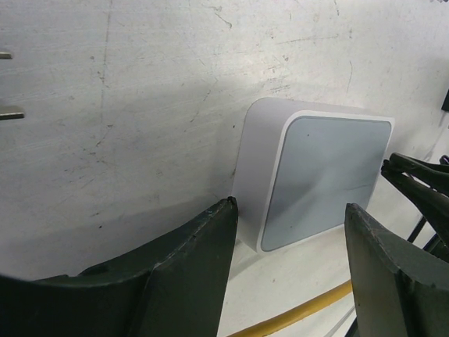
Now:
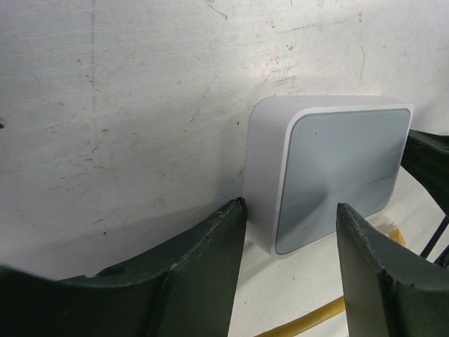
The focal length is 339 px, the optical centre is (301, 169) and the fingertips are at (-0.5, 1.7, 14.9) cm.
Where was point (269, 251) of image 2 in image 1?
[255, 248]
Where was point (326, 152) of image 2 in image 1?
[316, 157]
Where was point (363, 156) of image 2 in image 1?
[348, 164]
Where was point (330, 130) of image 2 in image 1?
[321, 138]
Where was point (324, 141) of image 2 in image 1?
[315, 144]
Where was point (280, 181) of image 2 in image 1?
[272, 181]
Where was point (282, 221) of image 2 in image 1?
[269, 220]
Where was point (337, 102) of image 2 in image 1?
[328, 109]
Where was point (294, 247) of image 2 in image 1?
[279, 245]
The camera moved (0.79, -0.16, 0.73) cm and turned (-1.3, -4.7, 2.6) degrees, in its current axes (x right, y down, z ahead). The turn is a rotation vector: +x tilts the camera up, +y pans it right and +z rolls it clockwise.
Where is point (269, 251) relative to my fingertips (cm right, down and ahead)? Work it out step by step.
In image 1: (255, 248)
Lens distortion: small
With the camera's turn undone = (255, 248) rotated by (1.3, 4.7, -2.6) degrees = (287, 241)
Parallax in x = 287 - 269 = 18 px
Pixels from centre = 287 - 301 = -14 px
Depth = (focal length * move right - pixels from centre * move ahead) / parallax = (339 * 0.79 - (-14) * 0.73) / 18 = (267.81 - (-10.22)) / 18 = 278.03 / 18 = 15.4 cm
Right of the camera = (x - centre x) * depth / focal length = (269 - 301) * 15.4 / 339 = -1.5 cm
Down from the camera = (y - centre y) * depth / focal length = (251 - 169) * 15.4 / 339 = 3.7 cm
From the fingertips = (right, down, depth) - fingertips = (-1.5, 3.7, 15.4) - (-0.5, 1.7, 14.9) = (-1.0, 2.0, 0.5) cm
Between the fingers? maybe
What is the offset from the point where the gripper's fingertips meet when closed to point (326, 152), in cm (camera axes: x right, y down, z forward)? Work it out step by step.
In image 1: (316, 157)
Lens distortion: small
With the camera's turn undone = (316, 157) rotated by (1.3, 4.7, -2.6) degrees = (343, 148)
Parallax in x = 343 - 326 = 17 px
Pixels from centre = 343 - 301 = 42 px
Depth = (focal length * move right - pixels from centre * move ahead) / parallax = (339 * 0.79 - 42 * 0.73) / 17 = (267.81 - 30.66) / 17 = 237.15 / 17 = 14.0 cm
Right of the camera = (x - centre x) * depth / focal length = (326 - 301) * 14.0 / 339 = 1.0 cm
Down from the camera = (y - centre y) * depth / focal length = (152 - 169) * 14.0 / 339 = -0.7 cm
From the fingertips = (right, down, depth) - fingertips = (1.0, -0.7, 14.0) - (-0.5, 1.7, 14.9) = (1.5, -2.4, -0.9) cm
Between the fingers? no
